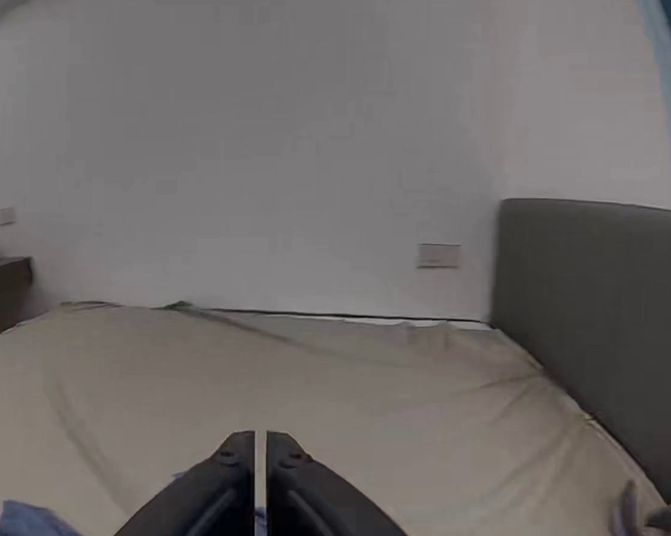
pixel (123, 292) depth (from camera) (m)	1.37
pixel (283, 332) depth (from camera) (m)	1.17
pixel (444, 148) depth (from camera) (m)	1.27
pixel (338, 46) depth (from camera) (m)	1.18
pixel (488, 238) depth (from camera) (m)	1.33
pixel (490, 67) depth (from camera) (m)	1.19
